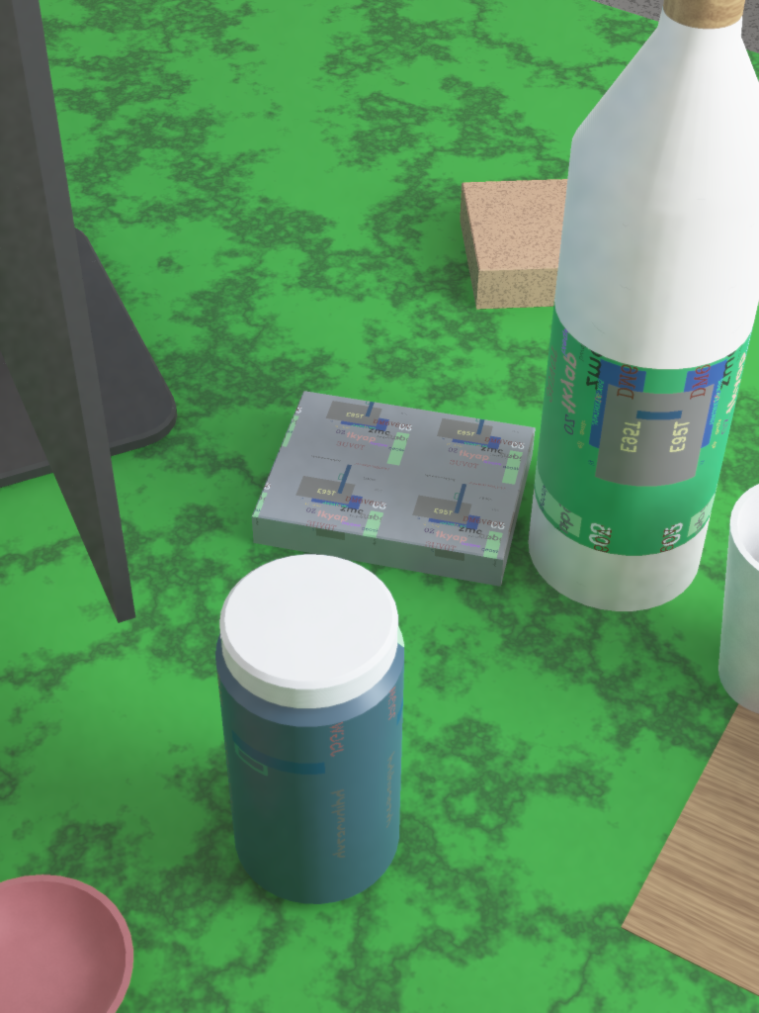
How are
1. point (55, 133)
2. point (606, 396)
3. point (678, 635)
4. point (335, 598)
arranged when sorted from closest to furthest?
1. point (55, 133)
2. point (335, 598)
3. point (606, 396)
4. point (678, 635)

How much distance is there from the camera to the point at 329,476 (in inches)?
31.46

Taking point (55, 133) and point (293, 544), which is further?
point (293, 544)

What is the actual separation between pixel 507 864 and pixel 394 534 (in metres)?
0.18

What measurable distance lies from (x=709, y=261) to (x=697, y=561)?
199 millimetres

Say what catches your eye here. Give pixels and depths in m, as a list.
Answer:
- box [396,488]: 0.793 m

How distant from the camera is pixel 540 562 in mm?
775

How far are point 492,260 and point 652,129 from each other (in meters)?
0.33

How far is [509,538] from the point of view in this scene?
77.6 centimetres

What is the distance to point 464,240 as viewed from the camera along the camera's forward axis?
977 millimetres

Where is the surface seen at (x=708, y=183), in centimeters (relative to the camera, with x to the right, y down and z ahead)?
(12.7, -12.5, 59.5)

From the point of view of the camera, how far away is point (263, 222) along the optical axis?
999 millimetres

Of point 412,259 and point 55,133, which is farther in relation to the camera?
point 412,259

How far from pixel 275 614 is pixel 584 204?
211mm

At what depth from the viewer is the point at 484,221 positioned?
94.9cm

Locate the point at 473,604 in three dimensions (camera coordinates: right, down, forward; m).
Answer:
(0.047, 0.049, 0.765)

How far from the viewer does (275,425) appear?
0.86 m

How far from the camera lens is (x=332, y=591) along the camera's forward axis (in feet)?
1.88
